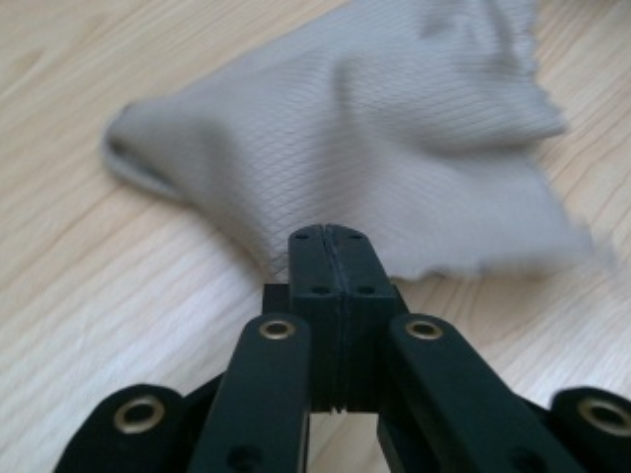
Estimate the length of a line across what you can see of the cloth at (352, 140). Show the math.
Real span ≈ 17.1 cm
Edge pixels: (105, 156), (562, 127)
Span in the image = √((562 - 105)² + (156 - 127)²) = 458 px
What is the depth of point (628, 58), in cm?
18.2
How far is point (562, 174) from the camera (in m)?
0.157
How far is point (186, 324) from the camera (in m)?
0.137
